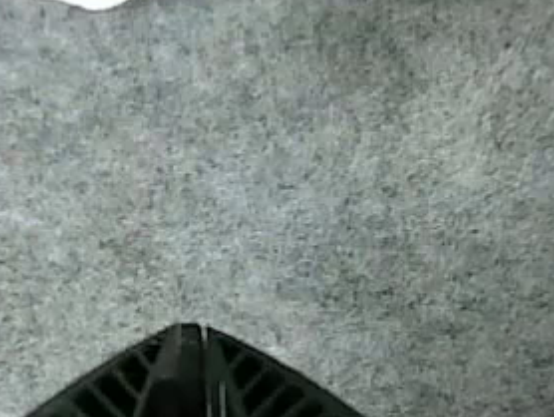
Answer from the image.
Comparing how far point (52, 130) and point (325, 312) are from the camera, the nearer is point (52, 130).
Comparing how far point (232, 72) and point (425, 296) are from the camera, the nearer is point (232, 72).
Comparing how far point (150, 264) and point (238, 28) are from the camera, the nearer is point (238, 28).
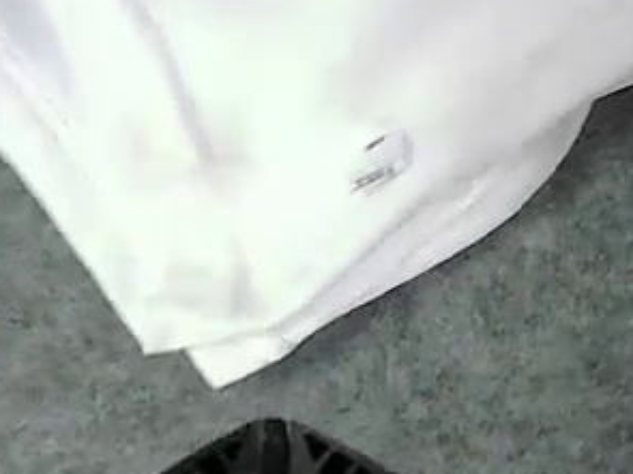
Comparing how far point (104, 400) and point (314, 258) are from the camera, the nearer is point (314, 258).
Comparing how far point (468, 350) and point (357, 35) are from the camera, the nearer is point (357, 35).
